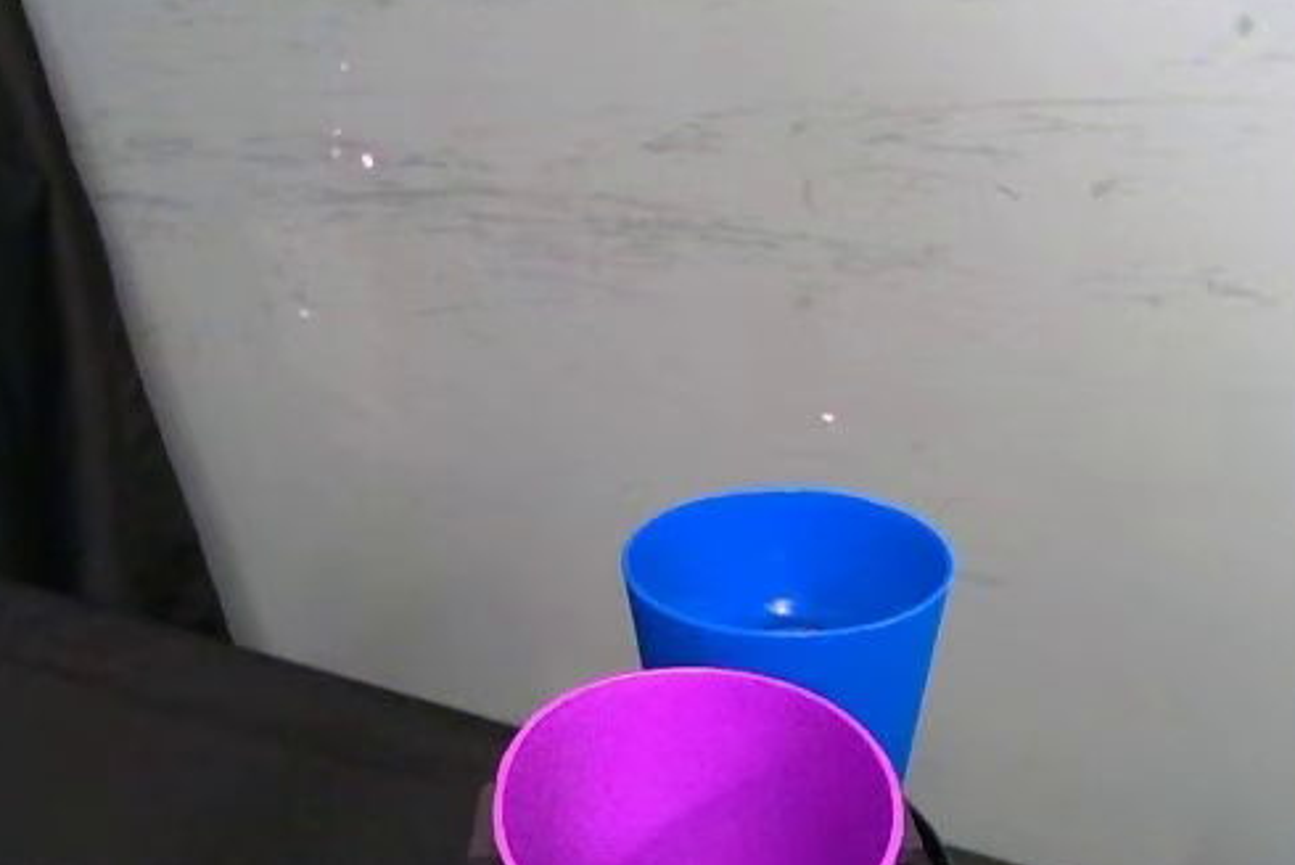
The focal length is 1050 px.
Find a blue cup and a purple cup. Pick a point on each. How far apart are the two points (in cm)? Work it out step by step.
Blue cup: at (817, 588), depth ≈ 22.9 cm
Purple cup: at (701, 821), depth ≈ 16.1 cm
Gap across the image ≈ 4.3 cm
Depth gap = 22.9 − 16.1 = 6.8 cm
Total distance = √(gap across the image² + depth gap²) = √(4.3² + 6.8²) = 8.0 cm
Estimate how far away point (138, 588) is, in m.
0.88
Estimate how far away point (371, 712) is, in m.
0.45
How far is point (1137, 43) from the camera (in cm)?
45.6
